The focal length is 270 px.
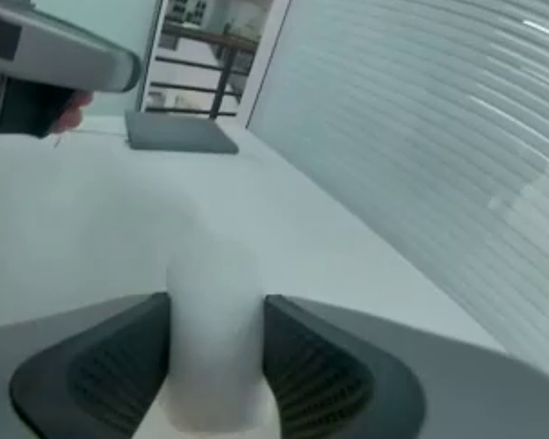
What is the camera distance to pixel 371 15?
42.6 cm

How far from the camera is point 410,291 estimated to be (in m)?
0.40

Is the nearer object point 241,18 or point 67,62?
point 67,62

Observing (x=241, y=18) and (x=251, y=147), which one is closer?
(x=251, y=147)

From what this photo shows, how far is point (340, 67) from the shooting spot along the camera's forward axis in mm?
500

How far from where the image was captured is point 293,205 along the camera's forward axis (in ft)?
1.54

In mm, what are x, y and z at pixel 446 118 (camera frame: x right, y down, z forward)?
(284, -148, 400)

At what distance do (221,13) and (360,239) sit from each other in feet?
10.90

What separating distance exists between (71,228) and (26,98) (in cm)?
16.4

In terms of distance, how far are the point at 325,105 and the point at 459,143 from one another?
266 millimetres

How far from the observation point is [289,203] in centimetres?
47.2

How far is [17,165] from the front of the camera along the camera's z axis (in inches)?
10.61

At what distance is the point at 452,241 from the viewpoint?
438mm

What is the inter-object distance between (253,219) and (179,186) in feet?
0.40

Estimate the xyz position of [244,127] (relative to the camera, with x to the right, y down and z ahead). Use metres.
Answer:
(-0.076, -0.249, 0.708)

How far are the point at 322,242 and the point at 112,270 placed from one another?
0.940ft

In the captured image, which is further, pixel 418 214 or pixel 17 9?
pixel 418 214

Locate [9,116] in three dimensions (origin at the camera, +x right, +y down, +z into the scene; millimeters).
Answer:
(-180, -64, 123)

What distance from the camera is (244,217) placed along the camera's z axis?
15.46 inches

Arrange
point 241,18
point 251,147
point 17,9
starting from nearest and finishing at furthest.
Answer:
point 17,9 → point 251,147 → point 241,18

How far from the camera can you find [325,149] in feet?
1.86

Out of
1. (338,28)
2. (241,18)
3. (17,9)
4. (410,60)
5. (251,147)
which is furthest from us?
(241,18)

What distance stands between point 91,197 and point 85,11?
1253mm
